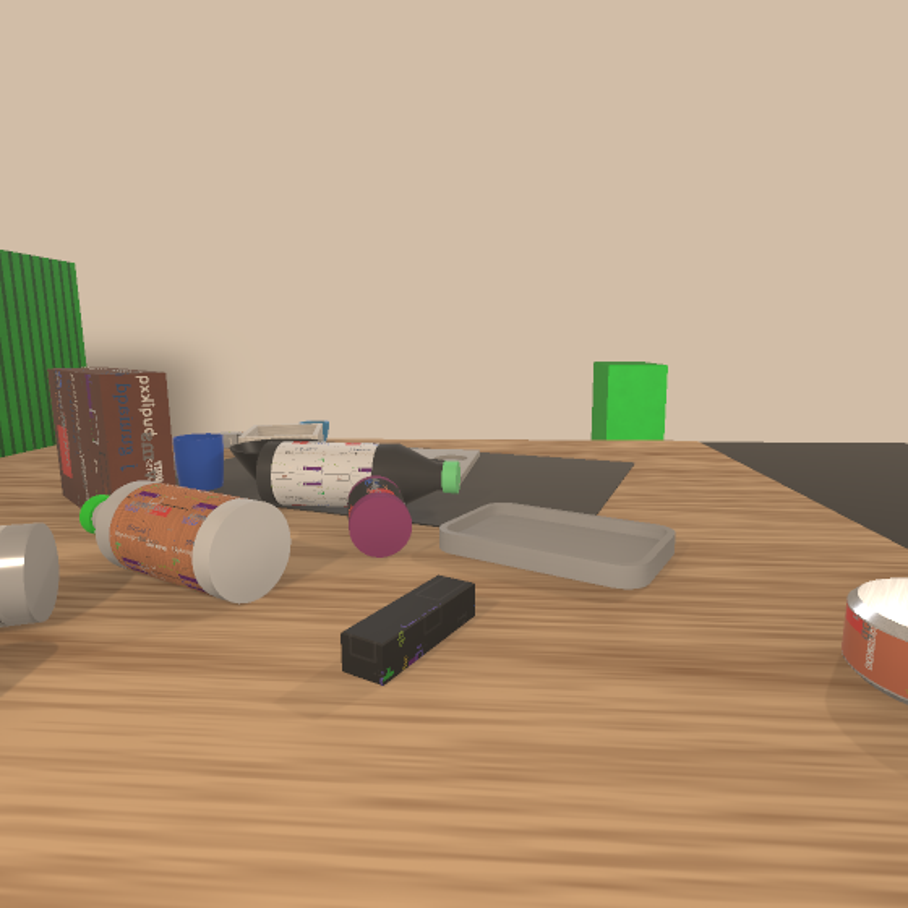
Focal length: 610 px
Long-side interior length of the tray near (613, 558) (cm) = 14.9 cm
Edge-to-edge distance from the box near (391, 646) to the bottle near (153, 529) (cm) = 10.4 cm
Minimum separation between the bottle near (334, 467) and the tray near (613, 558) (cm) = 3.9 cm
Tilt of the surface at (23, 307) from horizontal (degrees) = 90 degrees
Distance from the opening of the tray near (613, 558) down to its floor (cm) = 1.0 cm
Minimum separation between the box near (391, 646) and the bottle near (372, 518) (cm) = 9.1 cm
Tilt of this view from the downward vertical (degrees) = 80 degrees
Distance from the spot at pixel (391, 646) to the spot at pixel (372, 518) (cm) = 16.7 cm
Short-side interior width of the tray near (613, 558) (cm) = 9.2 cm
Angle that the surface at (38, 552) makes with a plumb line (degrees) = 0 degrees
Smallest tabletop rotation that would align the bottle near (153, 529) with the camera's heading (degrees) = 58 degrees
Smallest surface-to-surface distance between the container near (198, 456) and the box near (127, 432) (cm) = 4.3 cm
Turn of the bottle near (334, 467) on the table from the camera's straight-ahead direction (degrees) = 81 degrees
